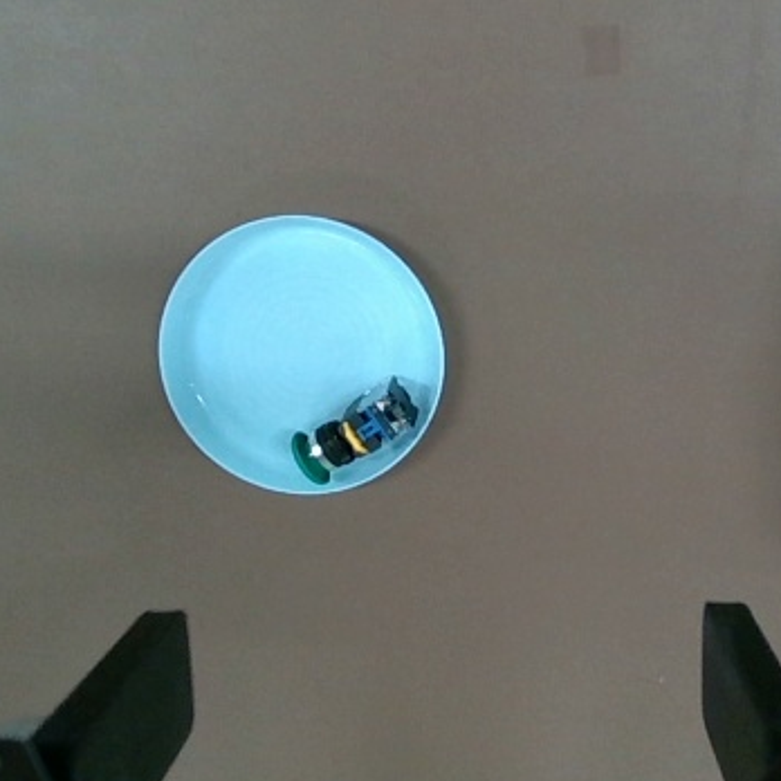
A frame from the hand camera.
Lining my fingers up with the switch at (348,436) takes a sideways move of 9.0 cm left.
Measured along the approach axis, the fingertips are short of the switch at (348,436) by 37.9 cm.
